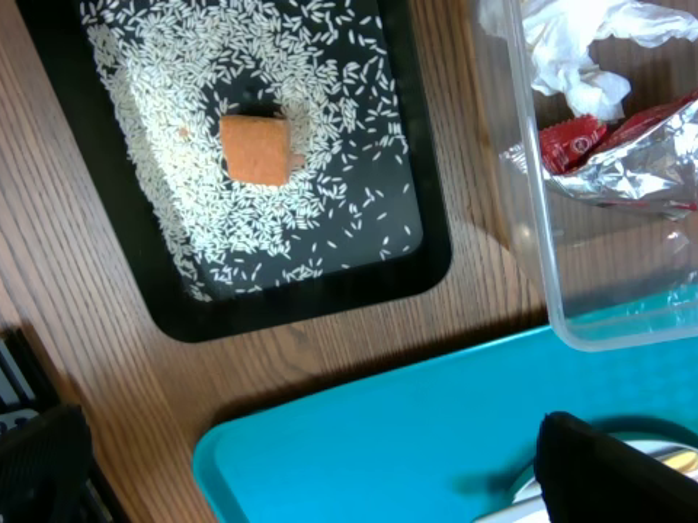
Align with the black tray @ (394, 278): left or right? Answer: right
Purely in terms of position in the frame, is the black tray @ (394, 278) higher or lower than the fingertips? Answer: higher
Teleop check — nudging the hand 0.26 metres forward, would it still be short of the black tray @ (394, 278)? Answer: no
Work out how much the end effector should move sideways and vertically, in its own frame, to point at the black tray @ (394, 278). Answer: 0.052 metres to the right; 0.070 metres down
